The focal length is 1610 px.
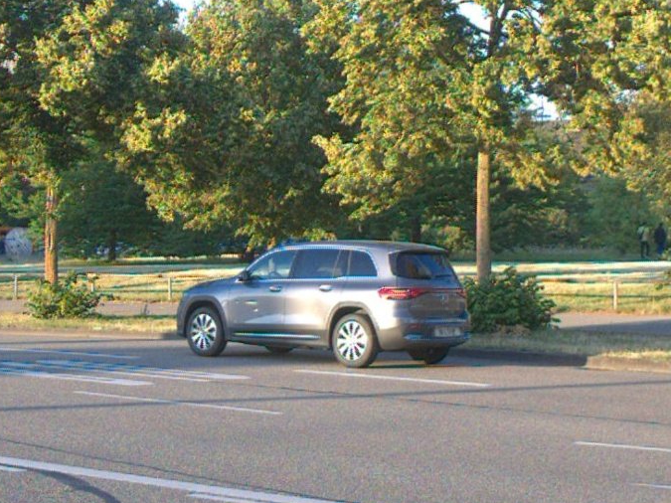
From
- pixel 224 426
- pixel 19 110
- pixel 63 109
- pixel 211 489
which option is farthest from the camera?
pixel 19 110

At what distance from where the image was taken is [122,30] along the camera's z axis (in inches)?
1248

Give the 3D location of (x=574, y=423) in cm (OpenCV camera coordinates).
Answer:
(214, 148, 1481)

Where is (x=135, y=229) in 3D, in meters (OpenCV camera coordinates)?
(-9.86, -1.06, 78.78)

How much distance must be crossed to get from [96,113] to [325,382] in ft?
54.5

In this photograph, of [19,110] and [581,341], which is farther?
[19,110]

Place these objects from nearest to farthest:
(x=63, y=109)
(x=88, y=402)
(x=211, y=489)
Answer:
(x=211, y=489)
(x=88, y=402)
(x=63, y=109)

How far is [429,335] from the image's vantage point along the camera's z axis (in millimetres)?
21165

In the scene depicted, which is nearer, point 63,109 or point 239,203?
point 63,109

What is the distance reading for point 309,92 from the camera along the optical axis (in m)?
41.2

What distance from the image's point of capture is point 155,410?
15.3 m

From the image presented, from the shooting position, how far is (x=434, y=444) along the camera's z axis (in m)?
12.9

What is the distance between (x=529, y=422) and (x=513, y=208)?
49342 mm

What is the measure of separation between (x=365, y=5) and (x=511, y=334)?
5.68 meters

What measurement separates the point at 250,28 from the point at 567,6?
15.0 m

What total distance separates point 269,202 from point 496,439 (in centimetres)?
2581

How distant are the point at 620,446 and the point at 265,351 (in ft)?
39.6

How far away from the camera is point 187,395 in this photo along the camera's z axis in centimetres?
1702

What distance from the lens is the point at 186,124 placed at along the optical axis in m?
32.1

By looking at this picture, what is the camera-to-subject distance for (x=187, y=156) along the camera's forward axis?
3309cm

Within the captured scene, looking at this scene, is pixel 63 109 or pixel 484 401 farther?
pixel 63 109

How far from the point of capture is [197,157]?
33.4 meters

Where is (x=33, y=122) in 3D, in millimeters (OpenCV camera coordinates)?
(-6261, -2544, 32912)
